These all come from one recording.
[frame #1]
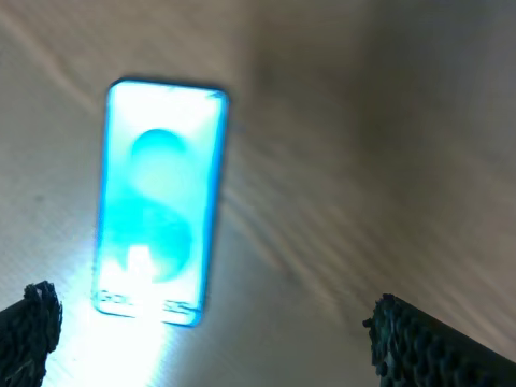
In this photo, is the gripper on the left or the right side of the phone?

right

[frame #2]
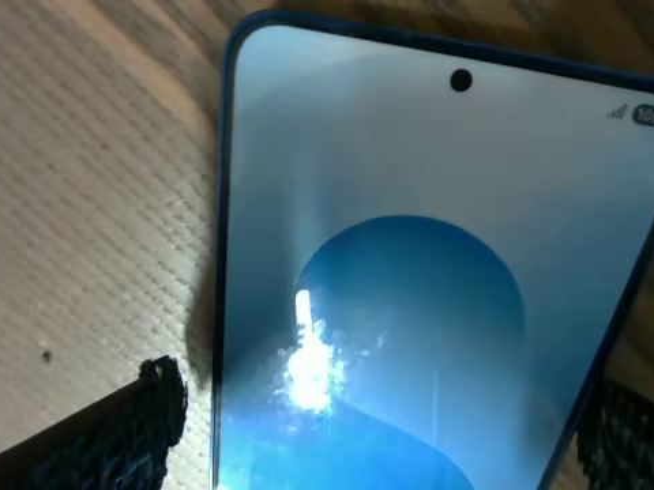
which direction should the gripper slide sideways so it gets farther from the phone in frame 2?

left

